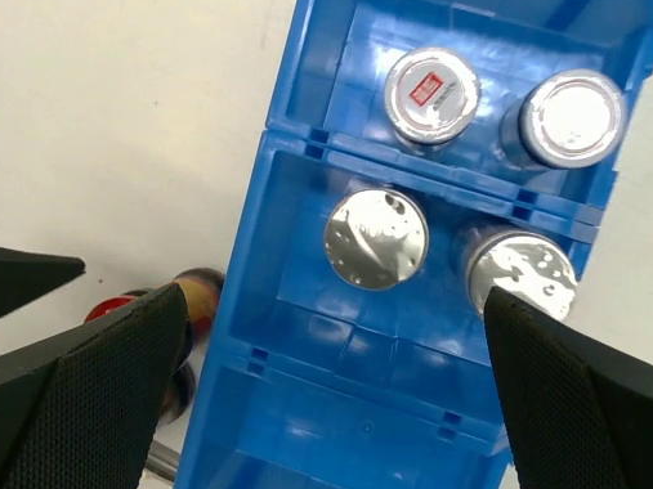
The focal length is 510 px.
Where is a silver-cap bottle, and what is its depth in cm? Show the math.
Pixel: (375, 238)
Edge pixels: (323, 239), (428, 239)
Apparent size = 428 - 323 = 105 px
Actual size: about 5.8 cm
Distance = focal length * actual size / apparent size = 510 * 5.8 / 105 = 28.2 cm
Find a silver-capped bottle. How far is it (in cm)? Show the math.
Pixel: (567, 124)
Edge pixels: (505, 119), (626, 119)
Apparent size = 626 - 505 = 121 px
Actual size: about 8.1 cm
Distance = focal length * actual size / apparent size = 510 * 8.1 / 121 = 34.1 cm
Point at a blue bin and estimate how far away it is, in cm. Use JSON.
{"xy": [532, 8], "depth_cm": 36.5}
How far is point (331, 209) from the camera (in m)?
0.43
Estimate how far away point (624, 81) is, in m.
0.35
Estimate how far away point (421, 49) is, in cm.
32.0
